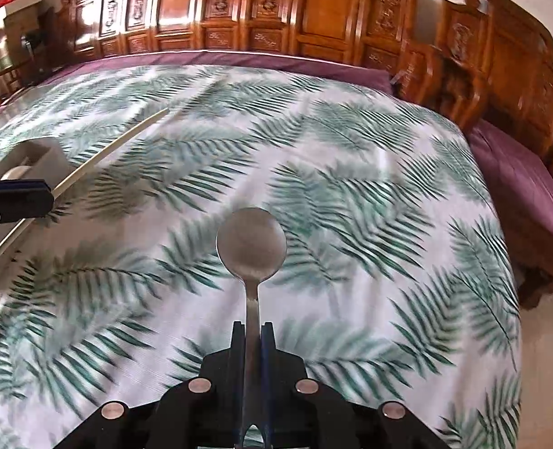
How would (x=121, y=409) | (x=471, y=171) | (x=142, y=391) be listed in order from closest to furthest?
(x=121, y=409) < (x=142, y=391) < (x=471, y=171)

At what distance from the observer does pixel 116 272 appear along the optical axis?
0.21 metres

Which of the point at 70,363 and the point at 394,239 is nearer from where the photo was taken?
the point at 70,363

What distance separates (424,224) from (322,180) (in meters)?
0.12

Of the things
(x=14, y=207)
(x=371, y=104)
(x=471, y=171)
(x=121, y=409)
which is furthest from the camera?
(x=371, y=104)

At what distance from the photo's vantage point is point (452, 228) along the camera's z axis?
275 millimetres

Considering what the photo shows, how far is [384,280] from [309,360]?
0.10m

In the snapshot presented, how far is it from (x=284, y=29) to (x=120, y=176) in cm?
106.0

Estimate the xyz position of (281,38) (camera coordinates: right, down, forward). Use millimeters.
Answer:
(39, -804, 1006)

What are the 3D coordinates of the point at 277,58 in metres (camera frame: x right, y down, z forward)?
(0.017, -0.657, 0.960)

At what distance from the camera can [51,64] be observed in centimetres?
119.4

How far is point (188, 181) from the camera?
11.30 inches

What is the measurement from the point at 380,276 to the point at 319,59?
105.8cm

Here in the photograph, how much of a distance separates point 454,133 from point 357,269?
1.388 feet

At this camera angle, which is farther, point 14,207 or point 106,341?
point 106,341

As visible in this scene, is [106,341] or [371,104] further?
[371,104]

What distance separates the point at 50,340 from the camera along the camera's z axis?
15.9 cm

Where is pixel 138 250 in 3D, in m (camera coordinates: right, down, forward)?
(-0.121, 0.021, 0.225)

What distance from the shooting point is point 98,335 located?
17.0 centimetres

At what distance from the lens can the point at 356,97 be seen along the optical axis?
469 mm

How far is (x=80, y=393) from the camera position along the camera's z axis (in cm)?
13.8

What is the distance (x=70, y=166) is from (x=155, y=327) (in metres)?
0.27

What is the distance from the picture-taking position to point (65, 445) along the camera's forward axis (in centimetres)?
3.7
